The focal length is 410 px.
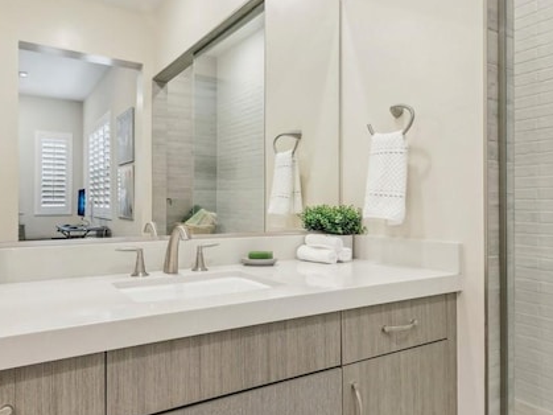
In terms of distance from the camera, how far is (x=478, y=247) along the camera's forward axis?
1357 mm

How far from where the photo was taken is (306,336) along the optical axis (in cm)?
101

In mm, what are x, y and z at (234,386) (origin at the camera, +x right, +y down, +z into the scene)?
(-95, 392, 889)

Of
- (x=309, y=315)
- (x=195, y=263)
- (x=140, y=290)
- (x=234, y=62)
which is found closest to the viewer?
(x=309, y=315)

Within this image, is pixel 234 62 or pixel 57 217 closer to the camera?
pixel 57 217

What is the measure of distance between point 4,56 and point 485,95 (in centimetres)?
147

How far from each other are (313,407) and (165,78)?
117 cm

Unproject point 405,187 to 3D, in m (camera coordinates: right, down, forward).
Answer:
(0.47, -0.08, 1.53)

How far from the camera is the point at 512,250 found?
1392 millimetres

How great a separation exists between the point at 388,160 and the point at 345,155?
1.11ft

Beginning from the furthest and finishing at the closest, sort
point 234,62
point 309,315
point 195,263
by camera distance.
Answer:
point 234,62 → point 195,263 → point 309,315

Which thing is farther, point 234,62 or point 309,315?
point 234,62

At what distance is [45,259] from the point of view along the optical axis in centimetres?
116

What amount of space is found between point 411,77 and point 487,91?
0.30 meters

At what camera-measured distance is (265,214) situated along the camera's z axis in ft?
5.63

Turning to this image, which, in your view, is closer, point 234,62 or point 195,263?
point 195,263

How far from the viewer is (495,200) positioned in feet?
4.47

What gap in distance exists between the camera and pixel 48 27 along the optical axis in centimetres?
120

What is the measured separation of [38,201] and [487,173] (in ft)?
4.59

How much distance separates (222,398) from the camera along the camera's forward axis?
87 cm

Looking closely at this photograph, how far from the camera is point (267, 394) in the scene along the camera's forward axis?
0.94 metres

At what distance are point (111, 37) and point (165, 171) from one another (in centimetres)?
48

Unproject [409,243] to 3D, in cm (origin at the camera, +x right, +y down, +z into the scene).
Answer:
(49, 13, 155)
